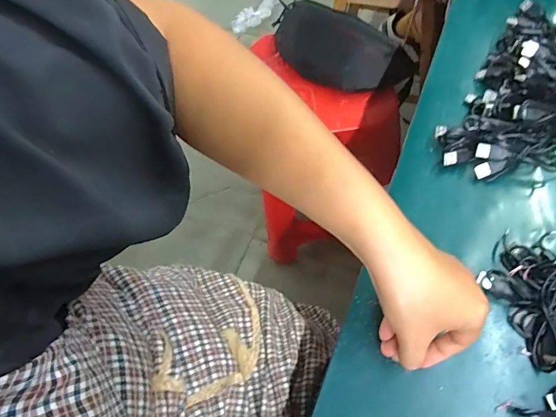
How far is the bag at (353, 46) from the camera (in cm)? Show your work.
Endpoints: (275, 28), (412, 77)
Real span ≈ 27.6 cm
Span in the image = √((412 − 275)² + (77 − 28)²) = 145 px
Focal length ≈ 400 px
Distance = focal length × real span / span in the image = 400 × 27.6 / 145 = 76.1 cm
